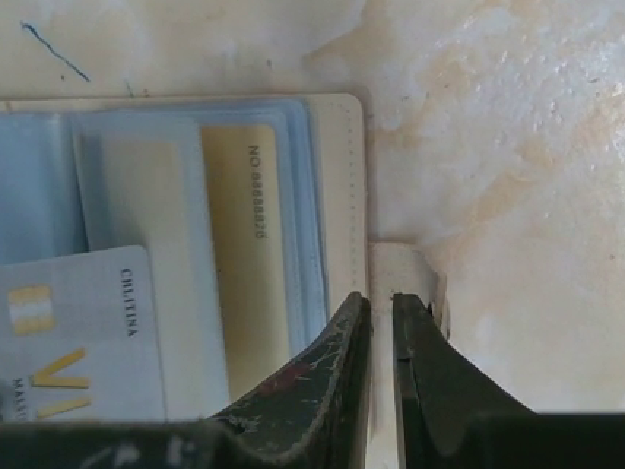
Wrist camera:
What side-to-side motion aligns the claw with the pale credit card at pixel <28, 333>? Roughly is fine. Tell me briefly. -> Around 8 cm to the left.
